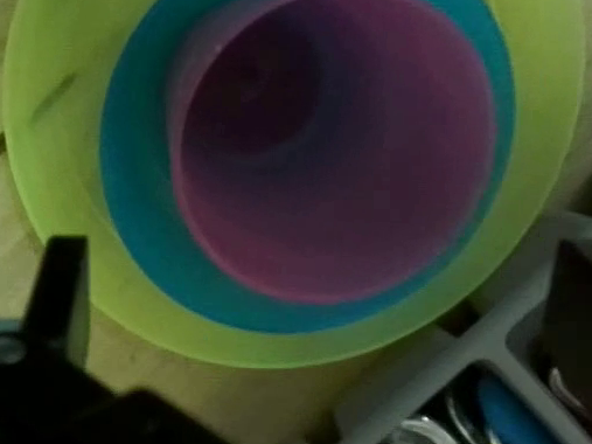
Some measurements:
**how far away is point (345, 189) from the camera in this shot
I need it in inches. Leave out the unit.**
9.8

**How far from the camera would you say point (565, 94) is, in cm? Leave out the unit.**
29.5

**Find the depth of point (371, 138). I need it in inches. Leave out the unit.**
10.0

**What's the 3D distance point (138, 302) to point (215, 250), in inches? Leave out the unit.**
3.7

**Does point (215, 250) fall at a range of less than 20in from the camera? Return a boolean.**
true

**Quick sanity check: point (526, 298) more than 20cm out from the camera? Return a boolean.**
true

